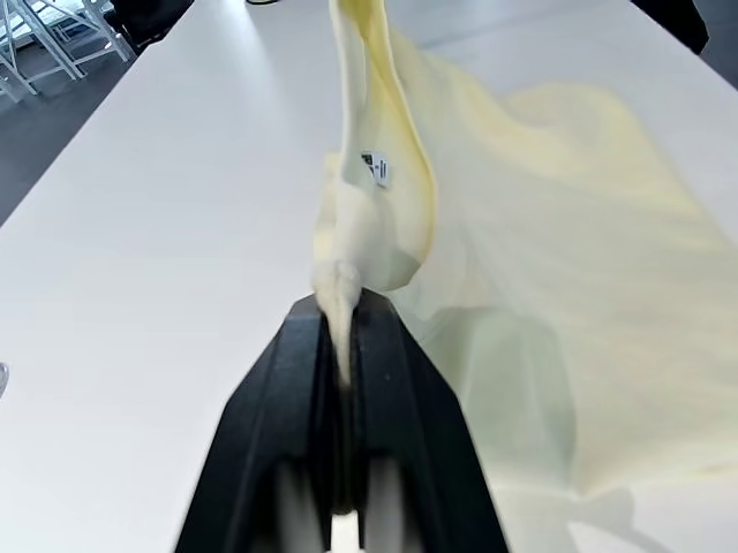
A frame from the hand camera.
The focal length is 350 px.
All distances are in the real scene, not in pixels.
I want to know how far point x=316, y=340 is from point x=403, y=328.
=> approx. 1.7 cm
What is the distance between the camera and point x=695, y=67?
=> approx. 27.7 cm
Please report the distance between the lens and point x=670, y=186.
=> approx. 21.8 cm
i need the depth for point x=316, y=340
=> approx. 6.5 cm
Would you say point x=524, y=103 sits under 70 cm away from the camera? Write 1 for yes and 0 for no.
=> 1
Is point x=582, y=149 or is point x=403, y=328 the farther one from the camera?
=> point x=582, y=149
How far does the camera sit from point x=532, y=156?
=> approx. 24.4 cm
